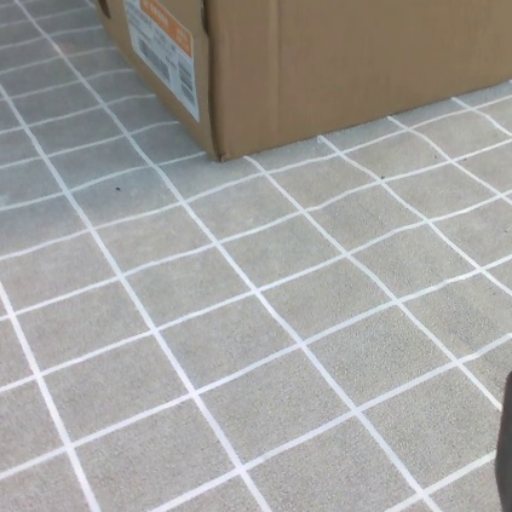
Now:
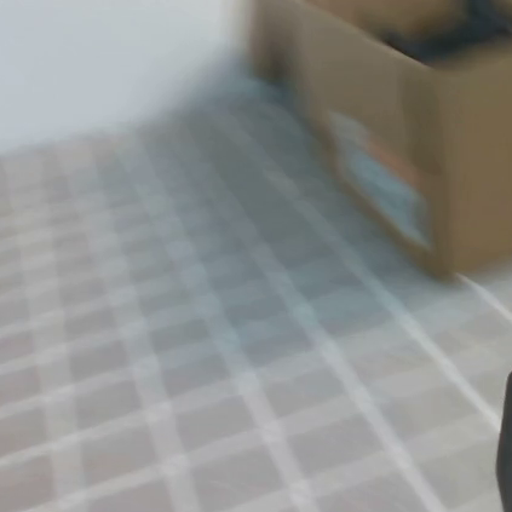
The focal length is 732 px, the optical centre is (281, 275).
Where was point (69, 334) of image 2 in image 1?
out of view
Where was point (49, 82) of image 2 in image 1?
out of view
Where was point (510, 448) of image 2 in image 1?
on the gripper
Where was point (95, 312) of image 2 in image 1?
out of view
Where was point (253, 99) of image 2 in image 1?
out of view
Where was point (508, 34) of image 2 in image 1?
out of view
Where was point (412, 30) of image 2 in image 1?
out of view
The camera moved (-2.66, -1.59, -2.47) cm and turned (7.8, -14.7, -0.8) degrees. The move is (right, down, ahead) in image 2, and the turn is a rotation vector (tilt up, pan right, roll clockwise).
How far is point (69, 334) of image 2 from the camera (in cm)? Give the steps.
Same point in image 1: out of view, so can't triangulate
Depth by eye ≈ 44.8 cm
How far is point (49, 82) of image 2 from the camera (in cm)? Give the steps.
Same point in image 1: out of view, so can't triangulate
Depth by eye ≈ 68.3 cm
